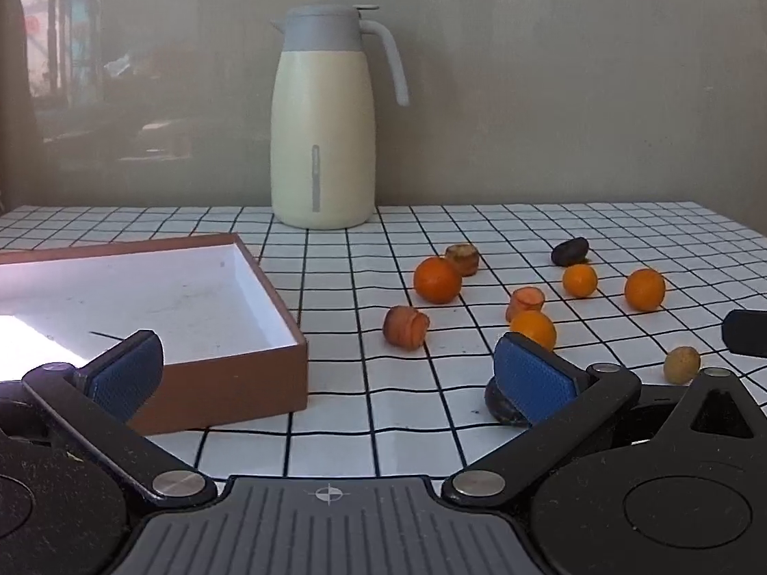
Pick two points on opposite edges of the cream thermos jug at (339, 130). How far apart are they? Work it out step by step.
Real size ~ 26.5 cm
Opposite edges: (338, 227), (341, 6)
Apparent size = sqrt((341 - 338)**2 + (227 - 6)**2) = 221 px
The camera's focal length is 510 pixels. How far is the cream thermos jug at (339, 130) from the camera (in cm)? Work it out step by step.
Distance = focal length * real size / apparent size = 510 * 26.5 / 221 = 61.2 cm
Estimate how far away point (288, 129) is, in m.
0.599
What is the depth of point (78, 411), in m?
0.077
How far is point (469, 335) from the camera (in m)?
0.374
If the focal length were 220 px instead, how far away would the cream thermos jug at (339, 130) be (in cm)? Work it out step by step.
Distance = focal length * real size / apparent size = 220 * 26.5 / 221 = 26.4 cm
